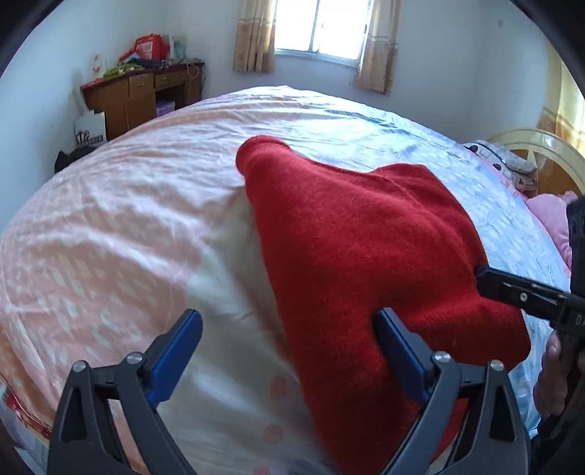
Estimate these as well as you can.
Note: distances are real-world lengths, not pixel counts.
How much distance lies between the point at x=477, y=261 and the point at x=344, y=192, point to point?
around 0.121 m
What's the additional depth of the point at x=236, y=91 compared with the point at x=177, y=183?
around 1.602 m
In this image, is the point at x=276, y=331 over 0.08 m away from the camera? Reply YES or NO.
YES
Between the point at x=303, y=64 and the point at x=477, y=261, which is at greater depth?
the point at x=303, y=64
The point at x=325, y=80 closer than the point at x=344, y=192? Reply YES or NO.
NO
